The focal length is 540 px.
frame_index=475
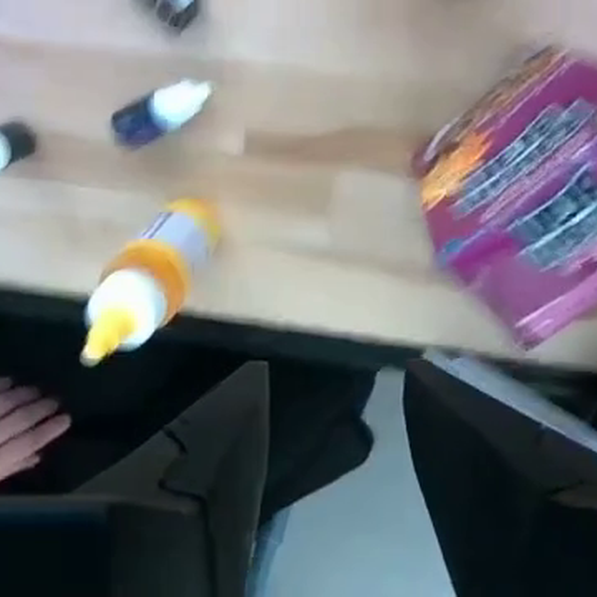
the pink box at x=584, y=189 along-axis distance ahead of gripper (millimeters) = 41
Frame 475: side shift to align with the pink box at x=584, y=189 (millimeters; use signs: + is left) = -62
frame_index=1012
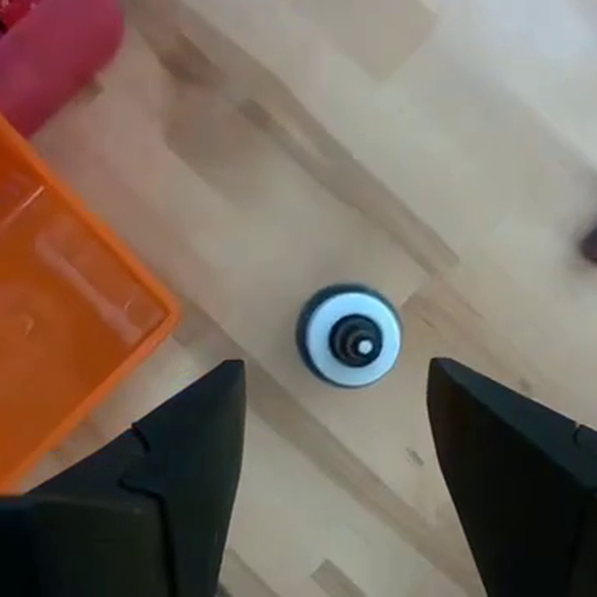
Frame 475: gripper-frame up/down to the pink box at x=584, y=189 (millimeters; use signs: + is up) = 33
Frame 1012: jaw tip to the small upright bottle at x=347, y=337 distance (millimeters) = 45
